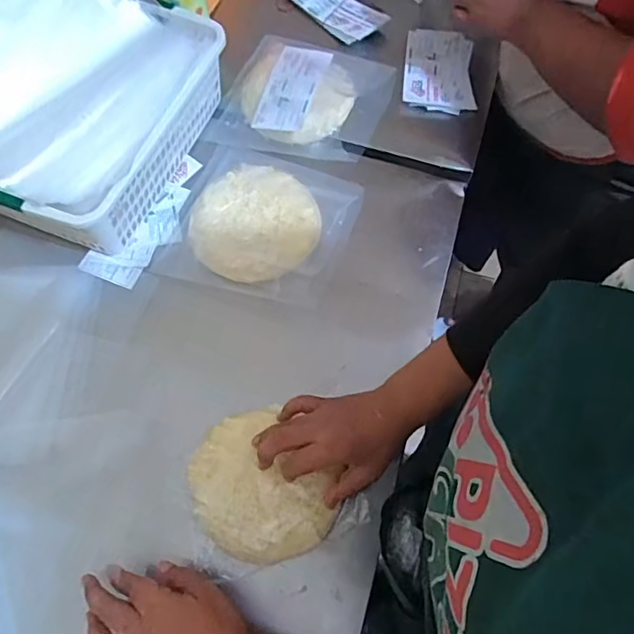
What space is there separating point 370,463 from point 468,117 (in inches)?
19.45

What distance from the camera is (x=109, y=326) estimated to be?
1.907ft

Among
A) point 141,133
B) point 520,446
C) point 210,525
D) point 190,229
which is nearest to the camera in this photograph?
point 520,446

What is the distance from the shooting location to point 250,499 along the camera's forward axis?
0.48 metres

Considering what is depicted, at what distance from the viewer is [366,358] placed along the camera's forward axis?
1.861ft

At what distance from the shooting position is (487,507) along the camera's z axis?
0.24 m

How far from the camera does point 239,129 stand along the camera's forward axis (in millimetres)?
692

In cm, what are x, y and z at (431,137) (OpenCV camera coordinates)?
(15.5, -24.0, 70.4)

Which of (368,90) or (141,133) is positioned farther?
(368,90)

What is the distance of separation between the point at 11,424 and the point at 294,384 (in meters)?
0.29

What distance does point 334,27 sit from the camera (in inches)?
30.18

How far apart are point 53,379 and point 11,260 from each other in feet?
0.56

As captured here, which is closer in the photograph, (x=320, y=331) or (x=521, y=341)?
(x=521, y=341)

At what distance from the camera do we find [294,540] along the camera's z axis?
0.48 meters

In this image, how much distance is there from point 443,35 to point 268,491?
0.67m

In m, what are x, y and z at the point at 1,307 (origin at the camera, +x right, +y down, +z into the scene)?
(-0.354, -0.010, 0.597)

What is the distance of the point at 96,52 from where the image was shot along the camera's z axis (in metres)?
0.68

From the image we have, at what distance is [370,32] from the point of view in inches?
29.60

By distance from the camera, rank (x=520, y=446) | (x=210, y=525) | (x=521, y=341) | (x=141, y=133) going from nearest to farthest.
(x=520, y=446)
(x=521, y=341)
(x=210, y=525)
(x=141, y=133)

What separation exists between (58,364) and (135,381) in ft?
0.28

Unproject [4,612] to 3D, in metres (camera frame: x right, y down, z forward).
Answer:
(-0.278, 0.265, 0.465)

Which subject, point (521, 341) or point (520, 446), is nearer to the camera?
point (520, 446)

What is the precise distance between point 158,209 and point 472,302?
958 millimetres
